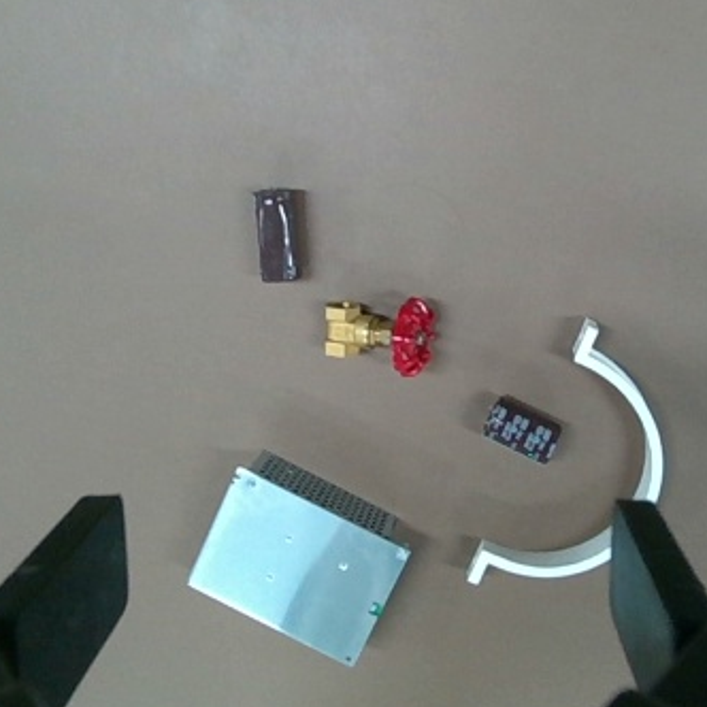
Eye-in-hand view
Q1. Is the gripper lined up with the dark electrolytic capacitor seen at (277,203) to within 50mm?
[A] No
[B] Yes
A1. [A]

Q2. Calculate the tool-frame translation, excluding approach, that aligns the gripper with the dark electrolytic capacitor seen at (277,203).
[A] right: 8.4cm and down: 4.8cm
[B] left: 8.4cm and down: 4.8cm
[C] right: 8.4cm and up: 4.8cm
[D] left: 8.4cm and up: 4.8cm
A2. [D]

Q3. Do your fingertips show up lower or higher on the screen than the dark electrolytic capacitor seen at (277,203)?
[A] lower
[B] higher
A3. [A]

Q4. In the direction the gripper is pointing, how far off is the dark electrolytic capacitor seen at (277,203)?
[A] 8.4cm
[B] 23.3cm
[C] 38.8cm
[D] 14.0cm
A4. [C]

